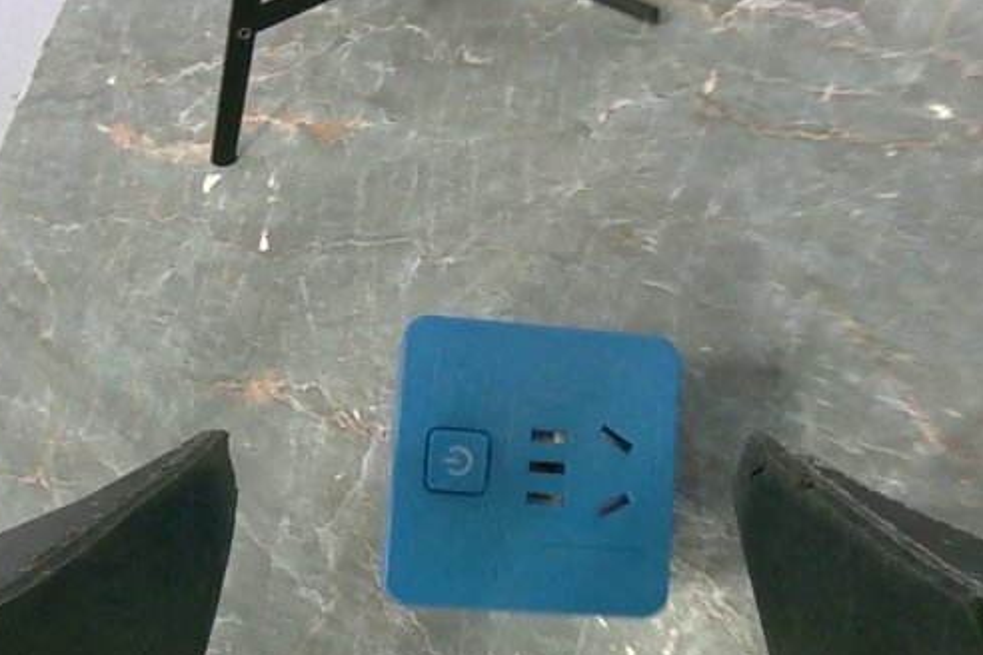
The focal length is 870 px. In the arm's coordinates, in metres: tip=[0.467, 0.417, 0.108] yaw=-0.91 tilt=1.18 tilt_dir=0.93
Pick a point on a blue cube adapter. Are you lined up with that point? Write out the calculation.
Blue cube adapter: at (530, 518)
Where the gripper would land, going straight down: (569, 461)
Gap right in the image ≈ -0.008 m
Gap up in the image ≈ -0.012 m
Image right, in the arm's axes = (cos(yaw), sin(yaw)) = (cos(-0.91), sin(-0.91)) = (0.614, -0.790)
Image up, in the arm's axes = (-sin(yaw), cos(yaw)) = (0.790, 0.614)
Move = gap right * image right + gap up * image up = -0.008 * (0.614, -0.790) + (-0.012) * (0.790, 0.614) = (-0.014, -0.001) m
Goal = tip + move = (0.467, 0.417) + (-0.014, -0.001) = (0.453, 0.416) m
Distance to move = sqrt((-0.014)^2 + (-0.001)^2) = 0.014 m
Lined up (within 0.02 m)? 0.014 < 0.02, so yes
